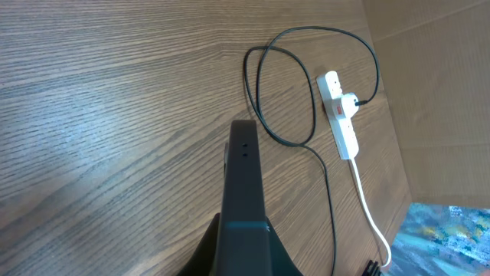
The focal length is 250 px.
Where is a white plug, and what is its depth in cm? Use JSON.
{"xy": [339, 103], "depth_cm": 53.2}
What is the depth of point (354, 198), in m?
0.625
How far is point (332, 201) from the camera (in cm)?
55.5
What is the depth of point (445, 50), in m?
0.698
